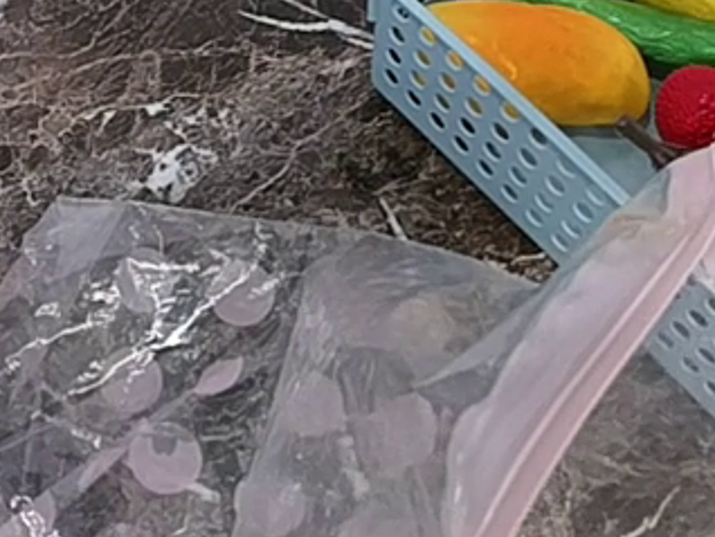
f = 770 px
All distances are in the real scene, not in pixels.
Say how far point (97, 317) is from point (12, 16).
approximately 177 millimeters
Say how far point (52, 230) is from point (322, 120).
approximately 131 millimeters
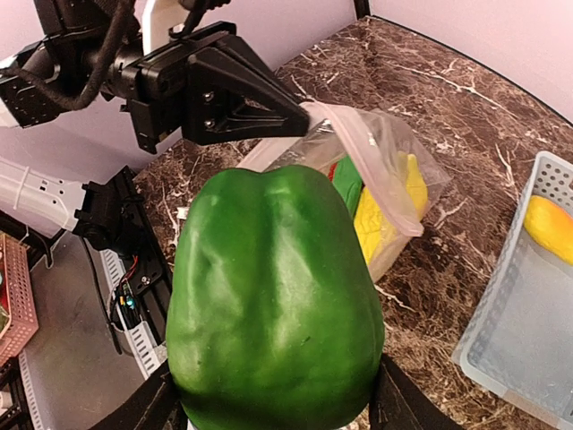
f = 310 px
Say how far point (118, 378) is from point (511, 30).
approximately 923 millimeters
Say how far point (542, 284) is from point (72, 144).
approximately 849 millimeters
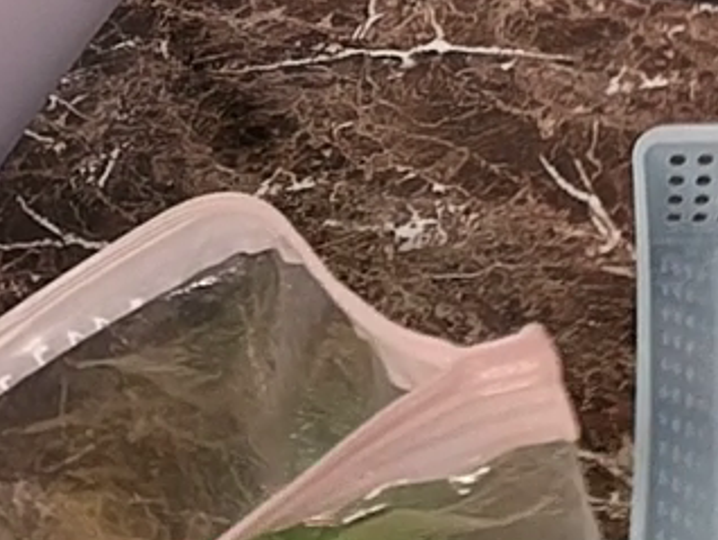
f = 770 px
Say how far point (615, 247) is from point (102, 145).
approximately 410 millimeters
Say how far point (673, 331) is from point (502, 195).
approximately 137 millimeters
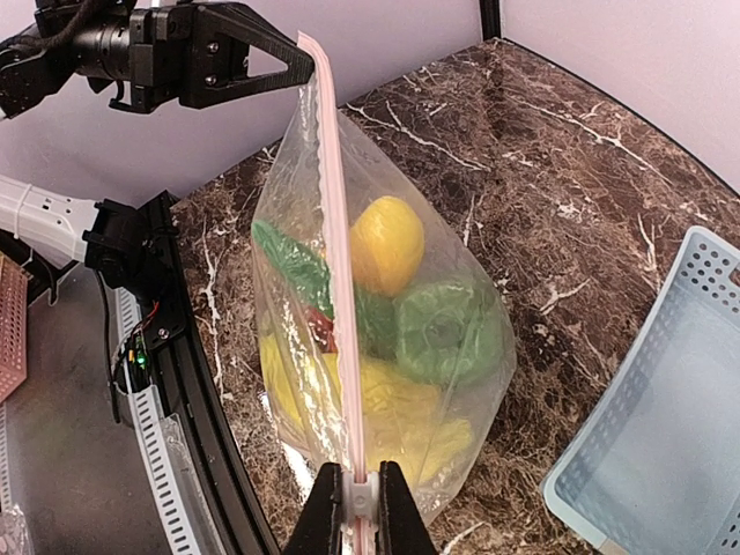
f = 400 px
Say how far point (681, 197) is from point (205, 348).
approximately 636 millimeters
Say how far point (118, 162) is from point (431, 123).
approximately 511 millimeters
